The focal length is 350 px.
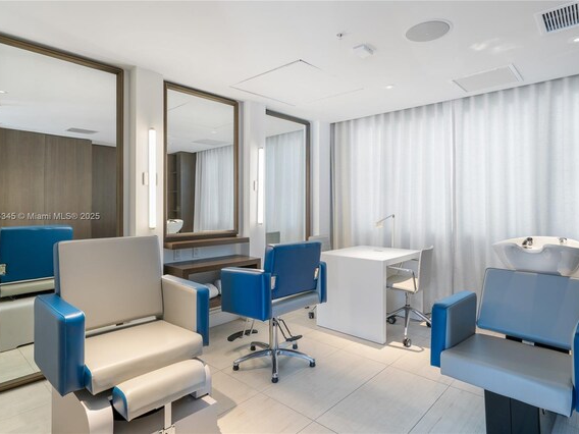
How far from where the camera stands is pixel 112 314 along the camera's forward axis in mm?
2098

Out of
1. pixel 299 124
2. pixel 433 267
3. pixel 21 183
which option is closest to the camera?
pixel 21 183

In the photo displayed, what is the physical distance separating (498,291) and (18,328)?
10.5 feet

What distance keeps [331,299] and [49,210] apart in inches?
99.2

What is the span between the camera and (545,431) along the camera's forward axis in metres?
1.90

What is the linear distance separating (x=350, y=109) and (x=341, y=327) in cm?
250

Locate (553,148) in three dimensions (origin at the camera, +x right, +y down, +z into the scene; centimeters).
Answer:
(243, -63, 319)

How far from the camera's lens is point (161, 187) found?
124 inches

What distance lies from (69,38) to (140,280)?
175 centimetres

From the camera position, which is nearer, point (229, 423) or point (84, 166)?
point (229, 423)

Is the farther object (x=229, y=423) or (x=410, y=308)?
(x=410, y=308)

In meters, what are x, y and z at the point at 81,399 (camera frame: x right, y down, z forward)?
(-0.97, 0.85, 1.64)

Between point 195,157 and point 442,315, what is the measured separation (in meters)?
2.69

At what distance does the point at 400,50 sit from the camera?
260cm

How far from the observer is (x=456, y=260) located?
3.72 metres

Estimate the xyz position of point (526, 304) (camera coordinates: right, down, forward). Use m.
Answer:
(1.36, 0.50, 1.98)

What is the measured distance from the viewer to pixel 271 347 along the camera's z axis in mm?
2730

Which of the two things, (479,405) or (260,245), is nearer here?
(479,405)

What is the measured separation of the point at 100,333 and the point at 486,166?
12.0 ft

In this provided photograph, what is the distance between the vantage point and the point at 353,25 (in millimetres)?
2268

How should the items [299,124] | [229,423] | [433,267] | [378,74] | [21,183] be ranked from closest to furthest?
[229,423]
[21,183]
[378,74]
[433,267]
[299,124]

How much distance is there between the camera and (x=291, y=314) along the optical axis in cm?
414

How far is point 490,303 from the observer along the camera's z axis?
2.09 m
